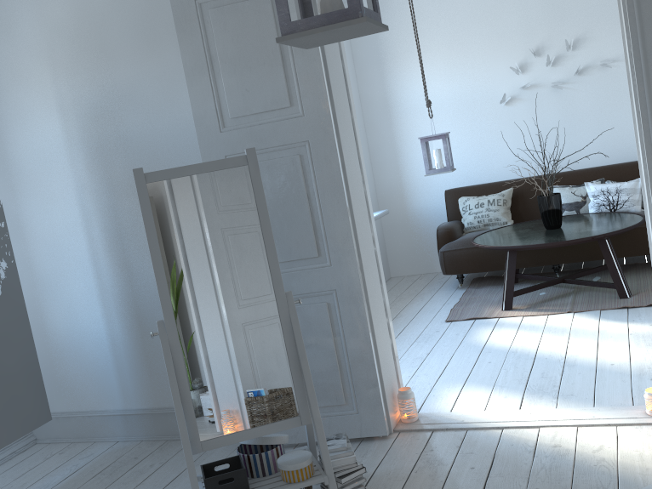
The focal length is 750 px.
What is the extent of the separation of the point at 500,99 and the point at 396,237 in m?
1.71

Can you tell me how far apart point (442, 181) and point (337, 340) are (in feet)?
13.5

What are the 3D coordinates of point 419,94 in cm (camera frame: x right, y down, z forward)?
(91, -147, 739)

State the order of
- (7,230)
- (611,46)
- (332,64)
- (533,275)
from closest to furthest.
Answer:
(332,64), (7,230), (533,275), (611,46)

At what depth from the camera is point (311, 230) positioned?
3.58m

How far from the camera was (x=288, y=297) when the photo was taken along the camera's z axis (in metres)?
3.05

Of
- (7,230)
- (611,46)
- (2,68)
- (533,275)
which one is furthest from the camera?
(611,46)

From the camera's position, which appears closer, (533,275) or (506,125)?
(533,275)

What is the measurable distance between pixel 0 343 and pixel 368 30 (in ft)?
9.21

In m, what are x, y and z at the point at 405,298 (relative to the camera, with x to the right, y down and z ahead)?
(0.71, 0.48, 6.74)

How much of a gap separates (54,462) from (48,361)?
60 centimetres

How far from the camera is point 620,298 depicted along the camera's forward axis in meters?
5.42

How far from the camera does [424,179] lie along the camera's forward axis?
753 cm

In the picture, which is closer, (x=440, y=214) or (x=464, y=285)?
(x=464, y=285)

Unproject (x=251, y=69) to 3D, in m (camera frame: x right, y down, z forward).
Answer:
(-0.35, -0.82, 3.51)

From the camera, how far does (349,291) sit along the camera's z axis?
3.59 meters

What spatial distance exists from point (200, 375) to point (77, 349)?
169 centimetres

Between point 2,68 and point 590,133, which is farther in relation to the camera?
point 590,133

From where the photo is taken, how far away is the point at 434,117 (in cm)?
738

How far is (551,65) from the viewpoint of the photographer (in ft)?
22.6

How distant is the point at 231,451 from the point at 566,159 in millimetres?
4545

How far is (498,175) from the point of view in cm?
726

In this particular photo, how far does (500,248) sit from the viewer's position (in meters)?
5.55
